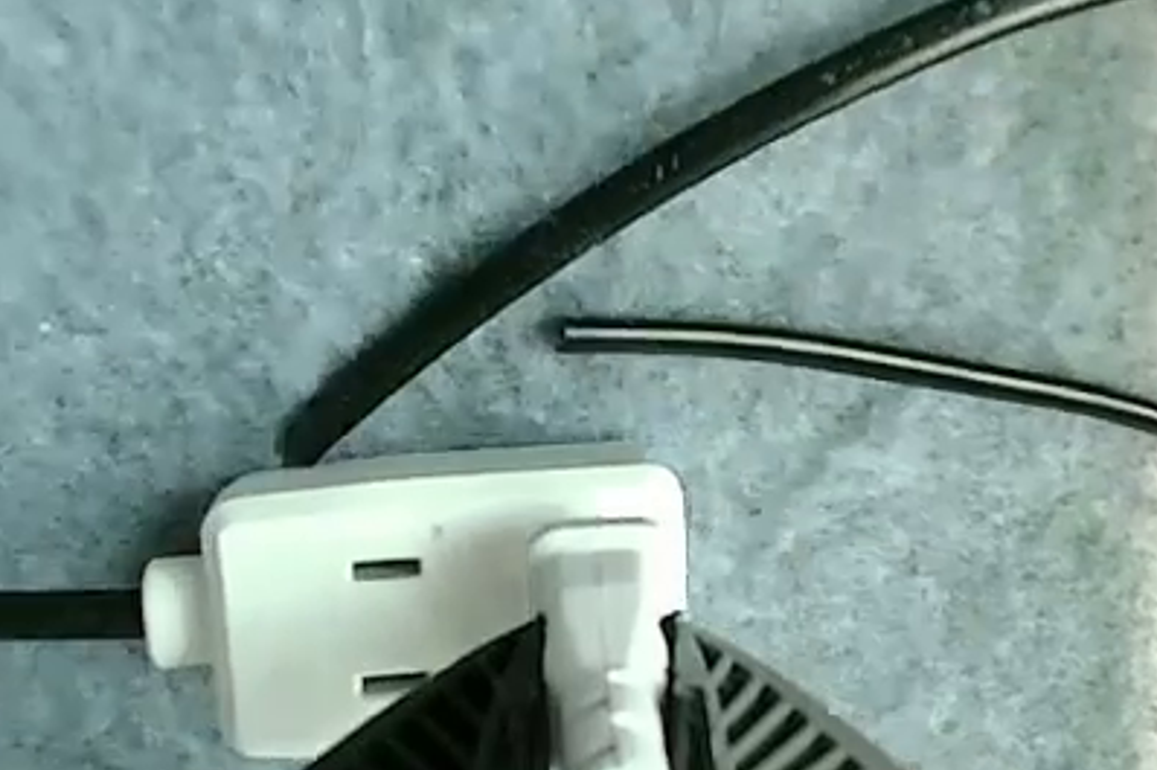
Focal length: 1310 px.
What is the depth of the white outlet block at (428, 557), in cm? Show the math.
Actual size ~ 6.1 cm
Edge pixels: (158, 665), (660, 465)
Size in the image = sqrt((660 - 158)**2 + (665 - 465)**2) = 540 px
Depth = focal length * actual size / size in the image = 1310 * 6.1 / 540 = 14.8 cm
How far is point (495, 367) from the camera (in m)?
0.15
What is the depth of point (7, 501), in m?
0.14
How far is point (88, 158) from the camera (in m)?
0.13
